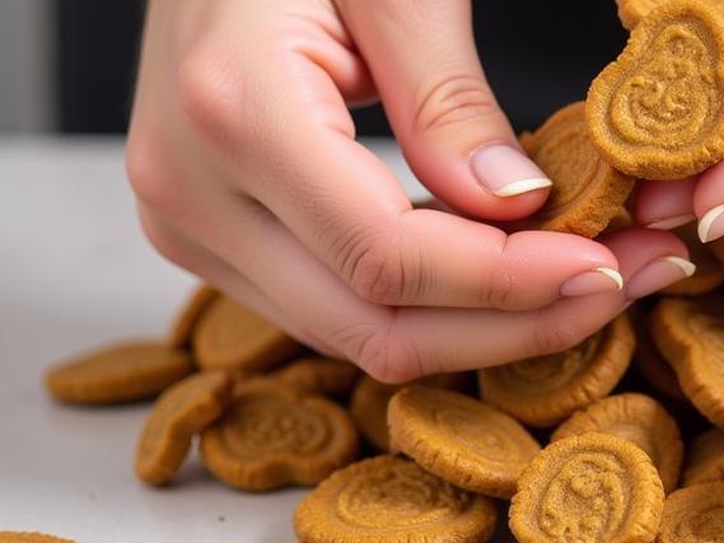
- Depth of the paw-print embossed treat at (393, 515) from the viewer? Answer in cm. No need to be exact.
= 47
